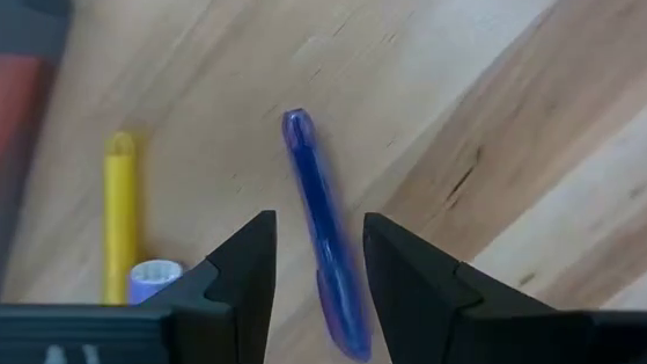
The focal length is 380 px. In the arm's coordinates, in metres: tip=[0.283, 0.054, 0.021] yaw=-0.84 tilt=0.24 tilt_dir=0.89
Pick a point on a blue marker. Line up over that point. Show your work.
Blue marker: pixel (323, 233)
Spot straight below the gripper: (325, 221)
Offset right in the image ≈ 0.000 m
Offset up in the image ≈ -0.005 m
Image right, in the arm's axes = (cos(yaw), sin(yaw)) = (cos(-0.84), sin(-0.84)) = (0.667, -0.745)
Image up, in the arm's axes = (-sin(yaw), cos(yaw)) = (0.745, 0.667)
Move = offset right × image right + offset up × image up = 0.000 × (0.667, -0.745) + (-0.005) × (0.745, 0.667) = (-0.004, -0.003) m
Target = tip + move = (0.283, 0.054) + (-0.004, -0.003) = (0.279, 0.051) m
Length of the move = √((-0.004)² + (-0.003)²) = 0.005 m
Lined up to begin with (within 0.02 m)? 0.005 < 0.02, so yes
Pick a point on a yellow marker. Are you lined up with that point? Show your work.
Yellow marker: pixel (122, 216)
Spot straight below the gripper: (325, 221)
Offset right in the image ≈ -0.070 m
Offset up in the image ≈ 0.000 m
Image right, in the arm's axes = (cos(yaw), sin(yaw)) = (cos(-0.84), sin(-0.84)) = (0.667, -0.745)
Image up, in the arm's axes = (-sin(yaw), cos(yaw)) = (0.745, 0.667)
Move = offset right × image right + offset up × image up = -0.070 × (0.667, -0.745) + 0.000 × (0.745, 0.667) = (-0.047, 0.052) m
Target = tip + move = (0.283, 0.054) + (-0.047, 0.052) = (0.236, 0.106) m
Length of the move = √((-0.047)² + 0.052²) = 0.070 m
Lined up (within 0.02 m)? 0.070 ≥ 0.02, so no
